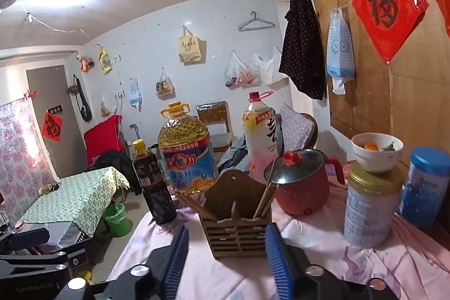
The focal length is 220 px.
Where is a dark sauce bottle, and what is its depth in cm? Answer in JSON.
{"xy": [155, 191], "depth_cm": 61.6}
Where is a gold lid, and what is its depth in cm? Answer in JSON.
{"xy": [386, 183], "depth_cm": 33.5}
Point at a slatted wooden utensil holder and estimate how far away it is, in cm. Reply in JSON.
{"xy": [236, 236], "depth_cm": 44.7}
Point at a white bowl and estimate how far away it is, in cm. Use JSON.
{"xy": [372, 161], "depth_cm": 34.3}
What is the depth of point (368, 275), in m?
0.343
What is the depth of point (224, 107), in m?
2.547
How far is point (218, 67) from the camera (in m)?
2.358
